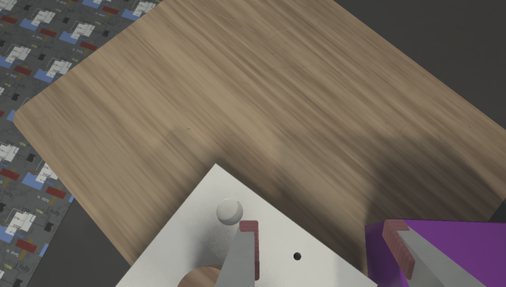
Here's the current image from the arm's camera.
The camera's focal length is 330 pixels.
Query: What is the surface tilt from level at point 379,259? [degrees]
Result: Around 90 deg
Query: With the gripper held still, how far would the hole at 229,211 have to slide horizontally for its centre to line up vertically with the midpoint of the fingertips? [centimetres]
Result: Around 5.1 cm
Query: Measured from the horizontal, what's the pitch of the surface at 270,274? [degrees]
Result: Around 0 deg
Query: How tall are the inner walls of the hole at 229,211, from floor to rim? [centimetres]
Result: Around 0.4 cm
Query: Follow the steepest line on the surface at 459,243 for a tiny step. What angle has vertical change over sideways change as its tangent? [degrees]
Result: Around 0 deg
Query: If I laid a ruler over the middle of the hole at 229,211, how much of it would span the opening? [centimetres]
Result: Around 2.1 cm
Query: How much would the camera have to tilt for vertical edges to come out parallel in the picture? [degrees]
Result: Around 72 deg
